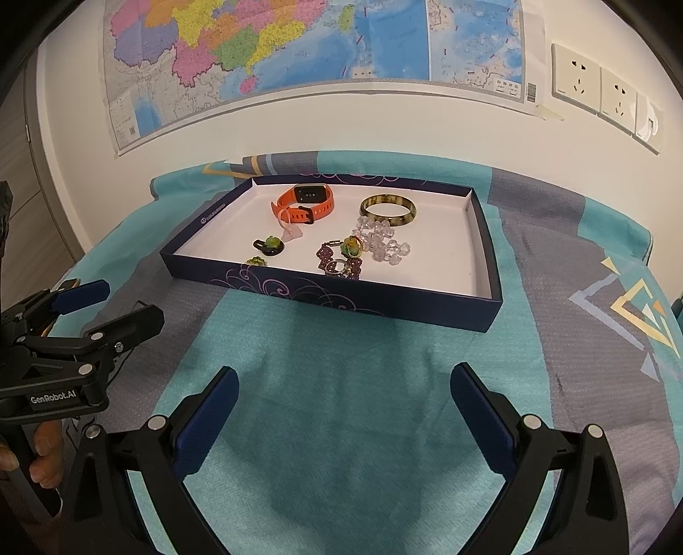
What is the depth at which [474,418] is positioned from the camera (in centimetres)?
8.2

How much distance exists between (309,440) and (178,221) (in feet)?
1.194

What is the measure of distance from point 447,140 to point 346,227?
0.205 metres

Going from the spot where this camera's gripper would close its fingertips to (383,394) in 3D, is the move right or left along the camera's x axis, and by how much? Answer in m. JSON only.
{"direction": "right", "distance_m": 0.022}

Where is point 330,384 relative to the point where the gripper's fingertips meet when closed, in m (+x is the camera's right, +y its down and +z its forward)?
(-0.009, 0.015, 0.017)

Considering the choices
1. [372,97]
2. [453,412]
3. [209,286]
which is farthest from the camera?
[372,97]

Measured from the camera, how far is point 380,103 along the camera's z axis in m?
0.288

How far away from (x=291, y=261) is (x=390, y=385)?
140mm

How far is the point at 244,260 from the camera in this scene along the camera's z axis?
237mm

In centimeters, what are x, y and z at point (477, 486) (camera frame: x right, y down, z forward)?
(6.8, 9.6, 9.3)

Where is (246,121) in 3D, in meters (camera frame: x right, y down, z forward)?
(-0.165, -0.293, 0.350)

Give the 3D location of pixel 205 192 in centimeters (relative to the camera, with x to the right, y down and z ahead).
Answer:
(-26.0, -19.4, 41.9)

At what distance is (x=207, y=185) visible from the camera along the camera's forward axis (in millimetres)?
425

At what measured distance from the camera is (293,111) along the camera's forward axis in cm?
32.5

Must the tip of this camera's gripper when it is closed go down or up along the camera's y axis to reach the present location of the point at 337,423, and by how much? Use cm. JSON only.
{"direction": "down", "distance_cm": 3.3}

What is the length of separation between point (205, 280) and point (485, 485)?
0.259 meters

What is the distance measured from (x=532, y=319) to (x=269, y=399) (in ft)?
0.640

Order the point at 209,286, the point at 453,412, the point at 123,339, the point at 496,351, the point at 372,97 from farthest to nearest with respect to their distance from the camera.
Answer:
the point at 372,97 → the point at 209,286 → the point at 496,351 → the point at 453,412 → the point at 123,339

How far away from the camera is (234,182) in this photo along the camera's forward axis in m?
0.415

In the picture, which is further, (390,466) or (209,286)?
(209,286)

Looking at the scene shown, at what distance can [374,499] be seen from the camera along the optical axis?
0.319 ft

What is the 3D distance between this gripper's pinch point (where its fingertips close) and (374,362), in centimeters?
3.1

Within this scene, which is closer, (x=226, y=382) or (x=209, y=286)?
(x=226, y=382)

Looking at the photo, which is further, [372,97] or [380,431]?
[372,97]

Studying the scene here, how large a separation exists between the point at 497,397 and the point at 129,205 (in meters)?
0.931

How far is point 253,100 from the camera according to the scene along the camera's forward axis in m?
0.319

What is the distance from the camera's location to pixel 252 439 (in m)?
0.123
